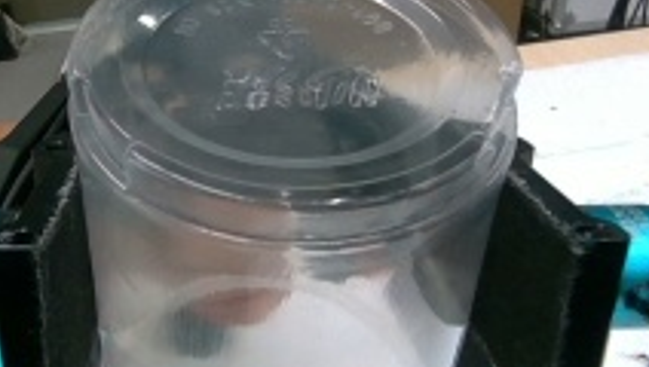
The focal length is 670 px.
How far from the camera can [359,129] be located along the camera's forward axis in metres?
0.07

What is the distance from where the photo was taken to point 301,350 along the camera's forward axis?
0.08 metres

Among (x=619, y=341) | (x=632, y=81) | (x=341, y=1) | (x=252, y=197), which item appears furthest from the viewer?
(x=632, y=81)

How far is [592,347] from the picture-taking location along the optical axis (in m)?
0.08

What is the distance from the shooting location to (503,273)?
0.09m

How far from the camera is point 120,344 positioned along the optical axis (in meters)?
0.09

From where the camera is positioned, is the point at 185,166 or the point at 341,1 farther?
the point at 341,1

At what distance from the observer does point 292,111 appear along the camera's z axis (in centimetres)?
7.6

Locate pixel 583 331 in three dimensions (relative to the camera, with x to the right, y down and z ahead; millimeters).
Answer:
(28, 16, 81)

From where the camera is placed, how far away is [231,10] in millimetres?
85

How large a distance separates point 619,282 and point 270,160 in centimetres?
4.0

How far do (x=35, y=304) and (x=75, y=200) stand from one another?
0.01m

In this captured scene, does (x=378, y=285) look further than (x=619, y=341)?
No

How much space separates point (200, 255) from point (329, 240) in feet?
0.05

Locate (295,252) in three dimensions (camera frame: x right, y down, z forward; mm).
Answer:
(-3, 7, 71)

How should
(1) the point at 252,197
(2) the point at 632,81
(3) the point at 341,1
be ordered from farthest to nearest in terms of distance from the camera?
1. (2) the point at 632,81
2. (3) the point at 341,1
3. (1) the point at 252,197

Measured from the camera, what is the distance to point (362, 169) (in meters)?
0.07

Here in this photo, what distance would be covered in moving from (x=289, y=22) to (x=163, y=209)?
0.100 feet

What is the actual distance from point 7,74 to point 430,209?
2096 mm

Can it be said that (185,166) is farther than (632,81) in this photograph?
No

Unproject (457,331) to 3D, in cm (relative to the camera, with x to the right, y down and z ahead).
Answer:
(1.7, 2.0, 9.5)

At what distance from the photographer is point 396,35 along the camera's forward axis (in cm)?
8.6

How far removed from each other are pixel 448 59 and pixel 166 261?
0.137 feet
